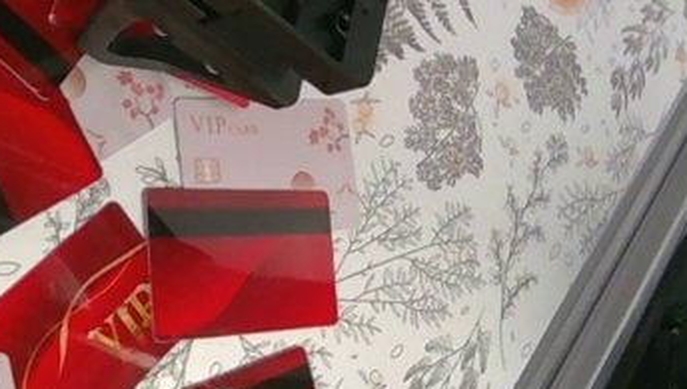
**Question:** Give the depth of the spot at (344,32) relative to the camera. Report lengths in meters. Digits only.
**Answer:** 0.237

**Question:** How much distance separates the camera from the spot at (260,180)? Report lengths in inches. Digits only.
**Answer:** 13.2

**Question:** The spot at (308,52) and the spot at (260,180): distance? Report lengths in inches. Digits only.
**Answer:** 4.4

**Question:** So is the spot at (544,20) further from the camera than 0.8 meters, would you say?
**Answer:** Nope

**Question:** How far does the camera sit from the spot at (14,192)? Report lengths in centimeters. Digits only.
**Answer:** 26.5

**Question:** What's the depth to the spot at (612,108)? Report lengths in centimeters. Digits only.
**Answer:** 51.1

